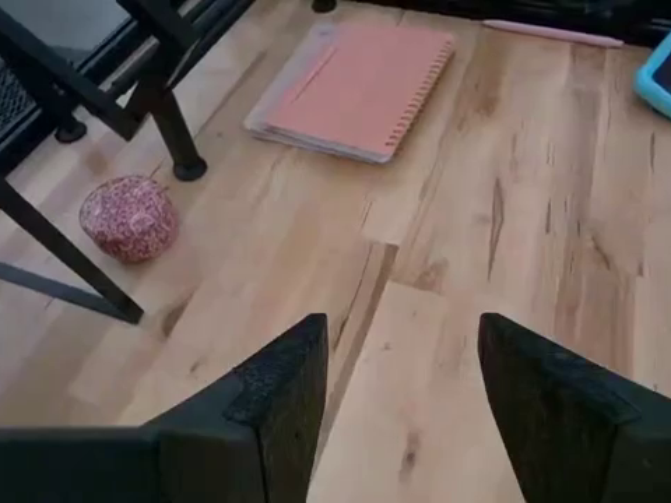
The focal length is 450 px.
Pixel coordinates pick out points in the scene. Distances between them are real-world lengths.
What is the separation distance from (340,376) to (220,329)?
92 mm

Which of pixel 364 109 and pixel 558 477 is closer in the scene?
pixel 558 477

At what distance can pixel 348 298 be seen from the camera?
32.6 cm

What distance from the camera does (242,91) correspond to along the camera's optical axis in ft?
1.528

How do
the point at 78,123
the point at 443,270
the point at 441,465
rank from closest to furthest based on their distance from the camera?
the point at 441,465, the point at 443,270, the point at 78,123

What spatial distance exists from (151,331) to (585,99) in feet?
1.417

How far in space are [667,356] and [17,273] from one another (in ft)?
1.555

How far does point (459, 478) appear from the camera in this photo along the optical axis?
25.5 cm

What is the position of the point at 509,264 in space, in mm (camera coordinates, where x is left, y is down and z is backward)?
(-130, 10, -329)

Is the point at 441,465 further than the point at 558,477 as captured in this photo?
Yes

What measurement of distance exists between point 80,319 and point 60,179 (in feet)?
0.498

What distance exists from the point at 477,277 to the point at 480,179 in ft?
0.316

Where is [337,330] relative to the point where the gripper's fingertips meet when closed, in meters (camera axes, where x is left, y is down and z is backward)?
(0.016, 0.034, -0.205)

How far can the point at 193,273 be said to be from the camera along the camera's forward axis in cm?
35.0

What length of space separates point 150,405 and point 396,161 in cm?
26.7

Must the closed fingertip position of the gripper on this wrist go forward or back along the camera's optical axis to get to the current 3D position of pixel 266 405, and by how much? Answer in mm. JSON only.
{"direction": "back", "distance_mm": 45}

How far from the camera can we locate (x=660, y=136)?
385 mm

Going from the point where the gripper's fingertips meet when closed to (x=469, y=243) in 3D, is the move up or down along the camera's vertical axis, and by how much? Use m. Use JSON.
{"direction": "up", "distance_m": 0.026}

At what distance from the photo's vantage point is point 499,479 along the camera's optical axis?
252 millimetres

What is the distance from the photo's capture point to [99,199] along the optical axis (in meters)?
0.341

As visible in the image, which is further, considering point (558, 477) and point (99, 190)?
point (99, 190)

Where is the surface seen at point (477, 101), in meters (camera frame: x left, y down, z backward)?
(-0.138, -0.145, -0.430)

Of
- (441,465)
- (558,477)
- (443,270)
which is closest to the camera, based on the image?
(558,477)

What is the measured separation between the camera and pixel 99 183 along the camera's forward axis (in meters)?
0.412

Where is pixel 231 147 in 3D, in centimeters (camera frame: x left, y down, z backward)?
(9.4, -9.5, -42.2)

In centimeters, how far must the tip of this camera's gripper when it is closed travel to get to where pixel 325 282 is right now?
22.8

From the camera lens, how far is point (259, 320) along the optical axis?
0.323 m
